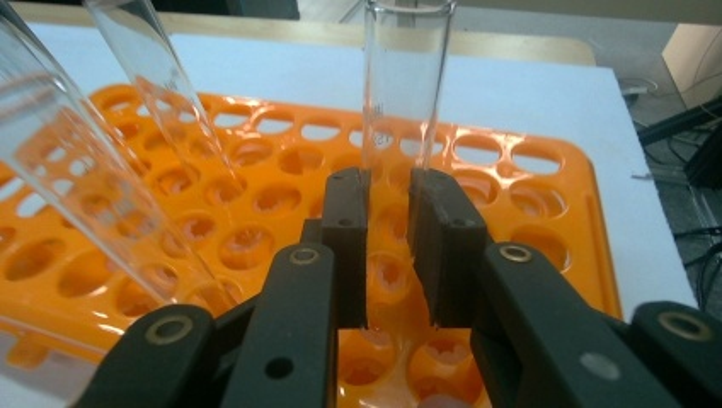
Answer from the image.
### Which is further off, point <678, 128> or point <109, 305>?
Point <678, 128>, by depth.

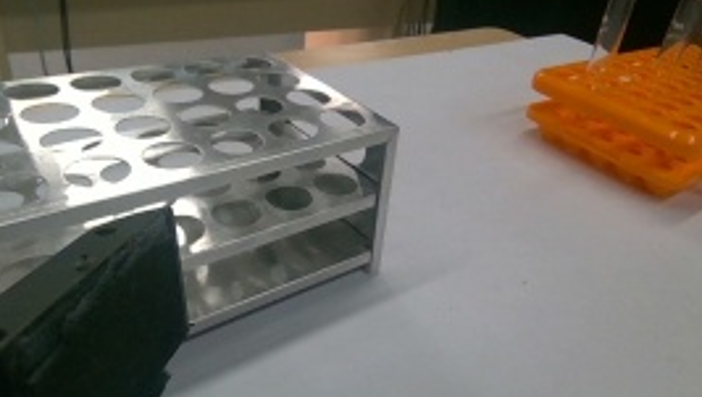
### Which is further off, point <456, 385> or point <169, 277>?
Point <456, 385>, by depth.

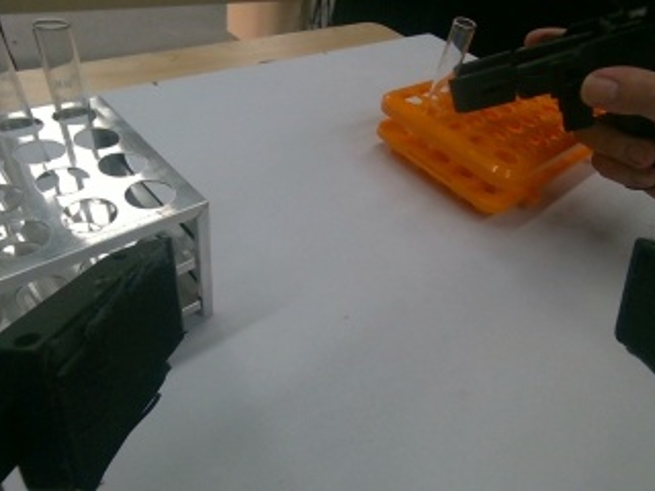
### Which is further off, point <291, 447> or point <217, 264>?
Point <217, 264>, by depth.

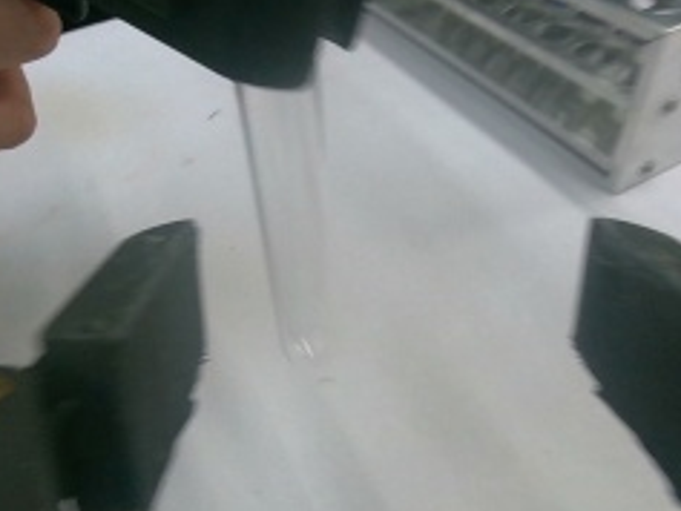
### Which is further off, point <317, 480> or point <4, 219>?
Point <4, 219>, by depth.

